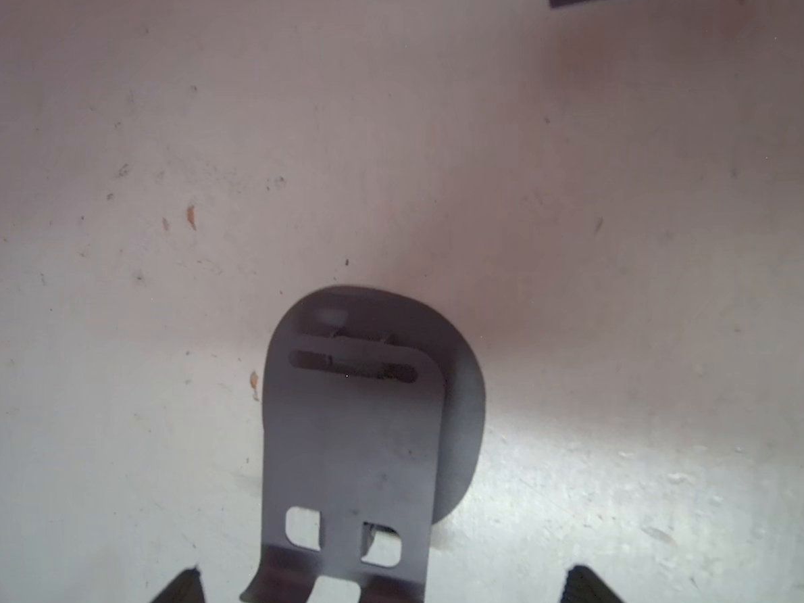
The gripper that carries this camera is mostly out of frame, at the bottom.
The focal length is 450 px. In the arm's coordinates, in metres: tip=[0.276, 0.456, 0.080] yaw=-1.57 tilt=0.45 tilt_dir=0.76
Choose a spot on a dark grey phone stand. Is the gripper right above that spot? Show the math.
Dark grey phone stand: pixel (358, 451)
Where the gripper would land: (451, 464)
Error right in the image ≈ -0.027 m
Error up in the image ≈ 0.007 m
Image right, in the arm's axes = (cos(yaw), sin(yaw)) = (cos(-1.57), sin(-1.57)) = (0.001, -1.000)
Image up, in the arm's axes = (-sin(yaw), cos(yaw)) = (1.000, 0.001)
Move = error right × image right + error up × image up = -0.027 × (0.001, -1.000) + 0.007 × (1.000, 0.001) = (0.007, 0.027) m
Target = tip + move = (0.276, 0.456) + (0.007, 0.027) = (0.283, 0.483) m
Length of the move = √(0.007² + 0.027²) = 0.028 m
Lined up (within 0.02 m)? 0.028 ≥ 0.02, so no
